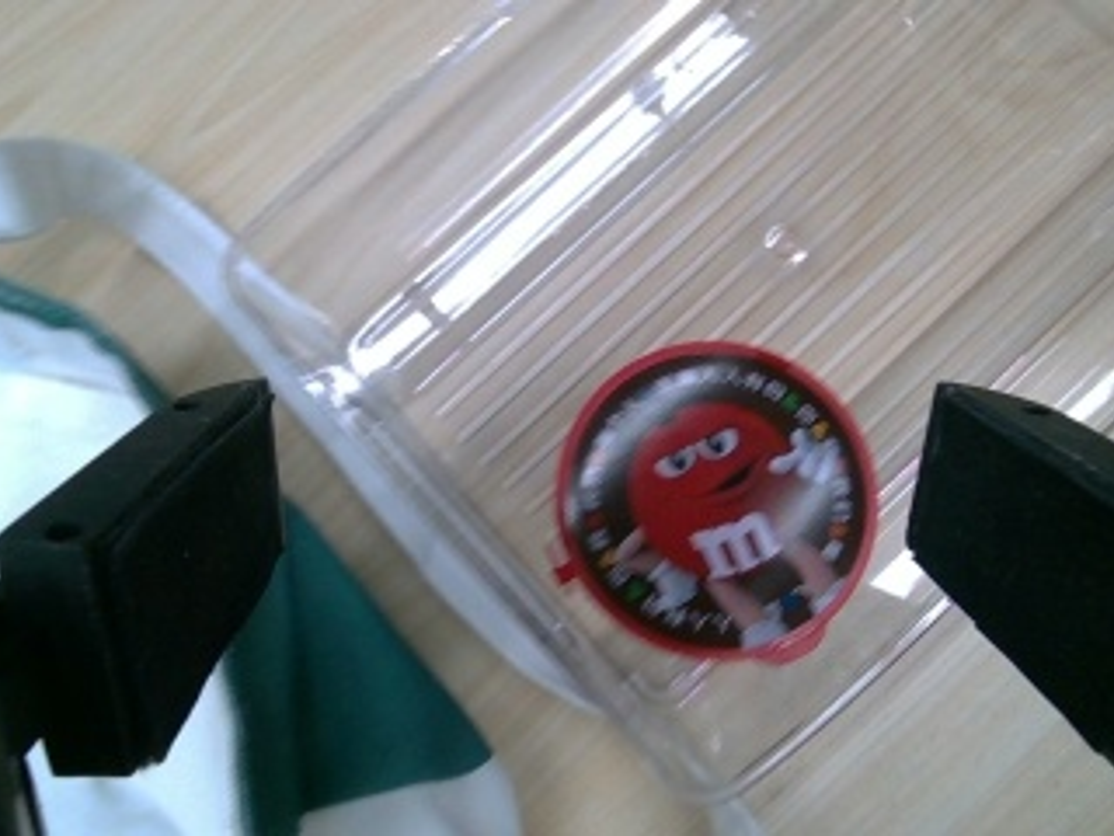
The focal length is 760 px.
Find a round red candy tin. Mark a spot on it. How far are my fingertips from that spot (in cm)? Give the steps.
Where the fingertips would meet: at (610, 431), depth ≈ 11.2 cm
Round red candy tin: at (715, 468), depth ≈ 15.0 cm
Forward = object depth - fingertip depth = 15.0 - 11.2 = 3.8 cm
Right of the fingertips ≈ 2.4 cm
Down from the fingertips ≈ 0.8 cm
Straight-line distance = √(forward² + right² + down²) = √(3.8² + 2.4² + 0.8²) = 4.6 cm
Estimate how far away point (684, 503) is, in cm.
15.0
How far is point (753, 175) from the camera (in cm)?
24.4
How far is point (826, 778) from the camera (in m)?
0.216
